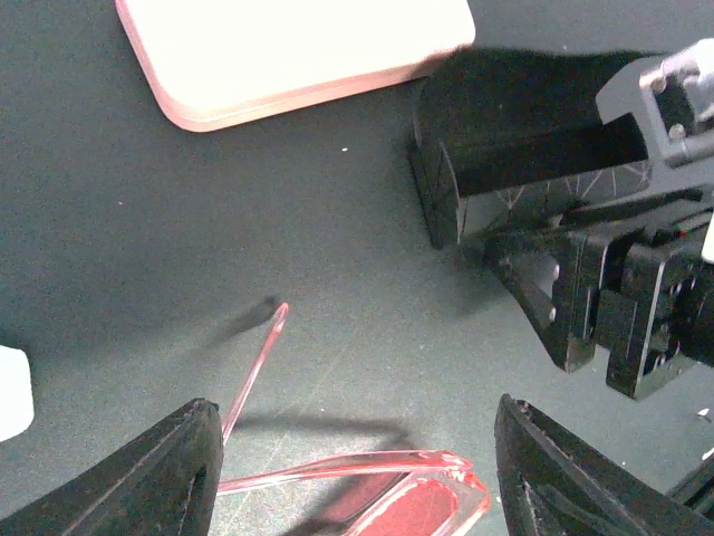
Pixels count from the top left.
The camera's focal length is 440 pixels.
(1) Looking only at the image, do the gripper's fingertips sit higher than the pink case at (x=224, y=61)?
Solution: No
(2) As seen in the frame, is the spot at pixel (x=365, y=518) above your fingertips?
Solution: No
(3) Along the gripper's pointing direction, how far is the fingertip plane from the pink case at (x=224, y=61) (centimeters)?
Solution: 11.2 cm
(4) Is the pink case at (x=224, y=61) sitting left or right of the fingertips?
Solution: Left
